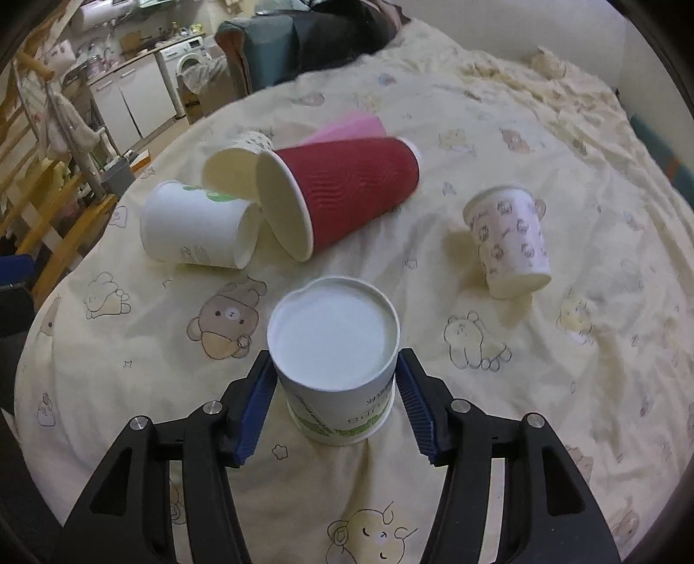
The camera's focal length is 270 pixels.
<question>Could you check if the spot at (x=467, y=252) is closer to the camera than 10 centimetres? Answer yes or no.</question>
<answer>No.</answer>
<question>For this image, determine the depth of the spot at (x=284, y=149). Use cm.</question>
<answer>15.9 centimetres.</answer>
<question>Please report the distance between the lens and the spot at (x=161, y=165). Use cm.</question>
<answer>24.1 centimetres.</answer>
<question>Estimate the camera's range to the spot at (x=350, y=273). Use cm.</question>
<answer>19.5 centimetres.</answer>
